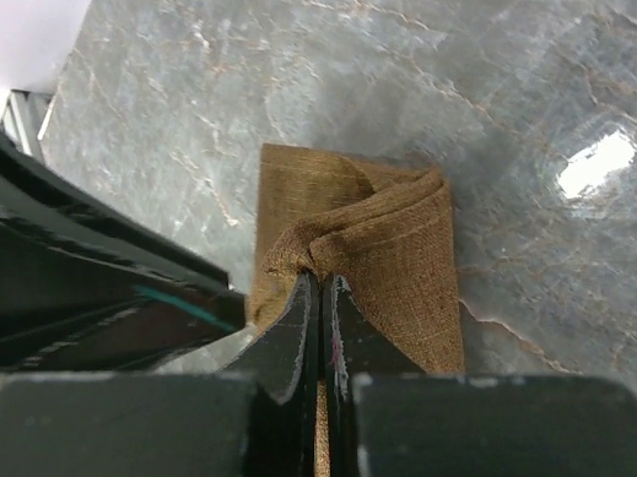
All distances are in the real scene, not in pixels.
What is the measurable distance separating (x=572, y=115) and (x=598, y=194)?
0.078 ft

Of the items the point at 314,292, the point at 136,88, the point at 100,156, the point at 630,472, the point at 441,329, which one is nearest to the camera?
the point at 630,472

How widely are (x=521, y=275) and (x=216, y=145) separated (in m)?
0.167

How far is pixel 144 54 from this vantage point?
11.75 inches

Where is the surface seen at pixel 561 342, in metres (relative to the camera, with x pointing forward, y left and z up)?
(0.142, -0.072, -0.031)

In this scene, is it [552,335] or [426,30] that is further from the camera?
[426,30]

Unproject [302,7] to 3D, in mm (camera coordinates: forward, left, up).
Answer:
(205, 7, 100)

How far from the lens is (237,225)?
0.244m

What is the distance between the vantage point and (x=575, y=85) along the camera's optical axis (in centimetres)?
13.4

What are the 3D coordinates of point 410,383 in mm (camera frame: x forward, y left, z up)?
(34, -6, -10)

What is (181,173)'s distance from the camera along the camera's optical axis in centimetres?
27.6

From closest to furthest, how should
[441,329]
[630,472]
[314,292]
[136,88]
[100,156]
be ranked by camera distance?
[630,472], [314,292], [441,329], [136,88], [100,156]

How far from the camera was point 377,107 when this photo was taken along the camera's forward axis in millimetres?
182

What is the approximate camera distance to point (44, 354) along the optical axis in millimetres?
128

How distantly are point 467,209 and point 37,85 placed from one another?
482mm

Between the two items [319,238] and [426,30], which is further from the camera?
[426,30]

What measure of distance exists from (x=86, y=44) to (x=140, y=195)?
138 mm

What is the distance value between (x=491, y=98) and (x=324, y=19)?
0.277 feet

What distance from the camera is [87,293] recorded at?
0.131 m

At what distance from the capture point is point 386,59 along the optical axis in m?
0.177

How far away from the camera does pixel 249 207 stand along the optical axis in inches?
9.29

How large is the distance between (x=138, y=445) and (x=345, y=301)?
0.090 metres

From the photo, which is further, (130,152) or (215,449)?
(130,152)
